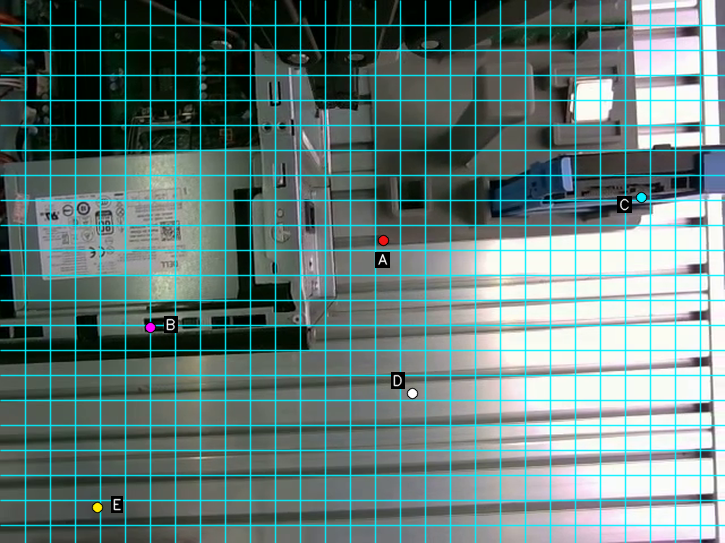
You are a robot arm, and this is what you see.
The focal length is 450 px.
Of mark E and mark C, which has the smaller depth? Mark C.
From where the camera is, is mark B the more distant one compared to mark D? No.
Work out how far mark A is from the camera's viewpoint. 377 millimetres.
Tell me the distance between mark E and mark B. 288 millimetres.
